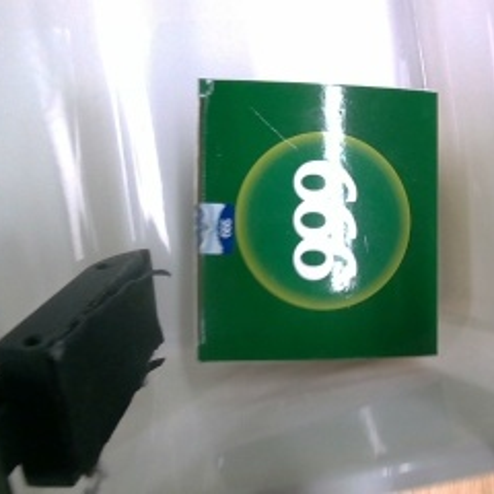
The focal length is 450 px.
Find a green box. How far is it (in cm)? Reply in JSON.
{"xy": [315, 215], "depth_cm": 13.9}
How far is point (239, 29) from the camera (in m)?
0.21
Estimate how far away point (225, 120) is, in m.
0.14
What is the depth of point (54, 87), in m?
0.20
